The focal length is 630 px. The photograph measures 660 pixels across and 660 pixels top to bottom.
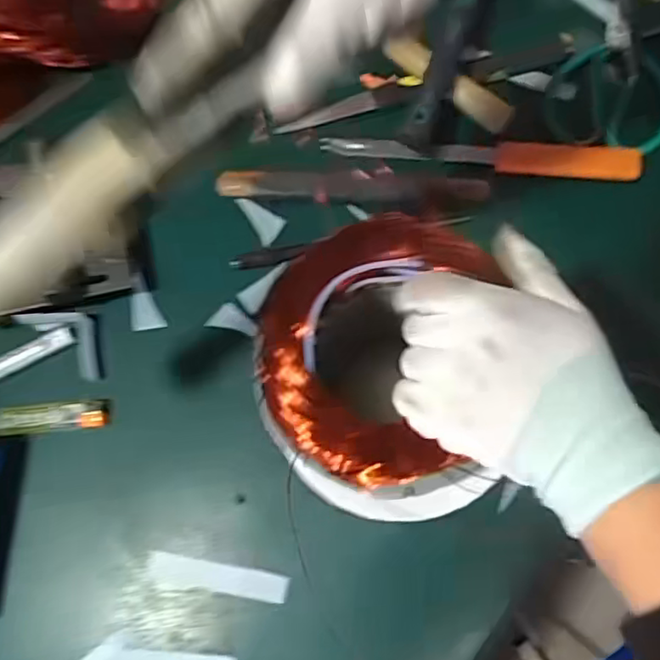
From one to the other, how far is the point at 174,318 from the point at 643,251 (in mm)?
409

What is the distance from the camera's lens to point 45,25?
592mm

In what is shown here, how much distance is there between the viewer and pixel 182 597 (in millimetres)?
492

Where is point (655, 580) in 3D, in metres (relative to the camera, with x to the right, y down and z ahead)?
(0.134, 0.103, 0.242)

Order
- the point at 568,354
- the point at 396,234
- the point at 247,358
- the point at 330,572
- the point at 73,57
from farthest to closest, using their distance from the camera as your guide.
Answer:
the point at 73,57 → the point at 247,358 → the point at 330,572 → the point at 396,234 → the point at 568,354

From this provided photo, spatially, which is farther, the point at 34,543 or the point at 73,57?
the point at 73,57

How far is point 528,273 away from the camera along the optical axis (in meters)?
0.334

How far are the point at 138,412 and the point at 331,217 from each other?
0.239 metres

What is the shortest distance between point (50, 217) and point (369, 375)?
0.266 metres

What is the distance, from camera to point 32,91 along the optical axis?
629mm

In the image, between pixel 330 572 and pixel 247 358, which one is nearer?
pixel 330 572

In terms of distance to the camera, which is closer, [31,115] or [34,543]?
[34,543]

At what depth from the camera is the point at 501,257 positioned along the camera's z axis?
0.341 metres

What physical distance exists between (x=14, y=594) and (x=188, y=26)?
459 mm

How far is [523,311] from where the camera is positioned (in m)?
0.305

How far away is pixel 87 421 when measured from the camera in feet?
1.727

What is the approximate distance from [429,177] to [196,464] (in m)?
0.314

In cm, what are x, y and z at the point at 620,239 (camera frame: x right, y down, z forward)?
(25.2, -7.8, 53.4)

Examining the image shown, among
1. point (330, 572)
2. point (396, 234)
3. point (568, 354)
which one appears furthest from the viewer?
point (330, 572)

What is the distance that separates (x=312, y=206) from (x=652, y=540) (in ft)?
1.343

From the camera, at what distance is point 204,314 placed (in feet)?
1.828

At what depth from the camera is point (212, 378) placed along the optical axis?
1.770 feet

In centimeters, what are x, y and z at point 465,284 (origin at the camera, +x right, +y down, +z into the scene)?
(7.0, -2.3, 31.9)
